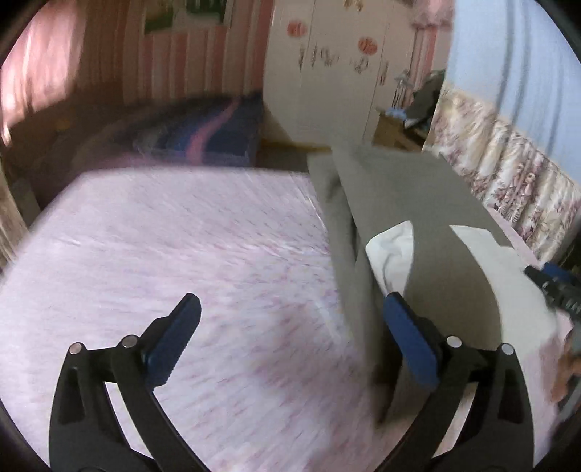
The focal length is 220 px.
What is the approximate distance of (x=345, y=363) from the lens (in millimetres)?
144

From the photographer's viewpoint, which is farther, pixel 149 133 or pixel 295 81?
pixel 295 81

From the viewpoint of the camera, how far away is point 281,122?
227.1 cm

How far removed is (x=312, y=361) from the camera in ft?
0.476

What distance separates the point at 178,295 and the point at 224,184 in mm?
187

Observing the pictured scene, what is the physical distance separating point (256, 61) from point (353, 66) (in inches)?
47.51

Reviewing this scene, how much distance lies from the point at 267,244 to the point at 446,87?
51.6 cm

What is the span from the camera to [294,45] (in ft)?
5.543

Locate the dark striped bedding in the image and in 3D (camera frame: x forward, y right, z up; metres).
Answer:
[203,134], at (1.096, -0.478, 0.542)

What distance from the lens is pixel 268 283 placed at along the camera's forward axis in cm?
19.6

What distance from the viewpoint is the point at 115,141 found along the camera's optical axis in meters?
1.003

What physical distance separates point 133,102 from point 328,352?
11.863 ft

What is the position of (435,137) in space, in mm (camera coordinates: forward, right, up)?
(416, 344, 227)

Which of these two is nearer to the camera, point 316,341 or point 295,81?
point 316,341

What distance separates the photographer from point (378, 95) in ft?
6.712

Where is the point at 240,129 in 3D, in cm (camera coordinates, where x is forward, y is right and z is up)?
(122.4, -29.8, 61.9)

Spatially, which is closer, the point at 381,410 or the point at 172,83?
the point at 381,410

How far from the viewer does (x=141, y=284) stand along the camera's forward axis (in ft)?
0.559
